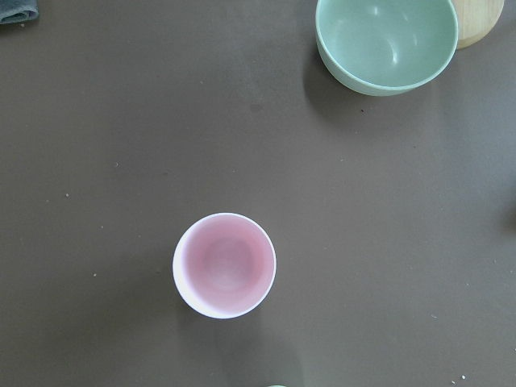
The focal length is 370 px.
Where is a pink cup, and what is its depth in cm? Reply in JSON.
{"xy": [224, 255], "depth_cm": 35.7}
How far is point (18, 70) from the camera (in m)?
0.38
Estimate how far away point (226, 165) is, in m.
0.37
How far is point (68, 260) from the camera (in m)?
0.35
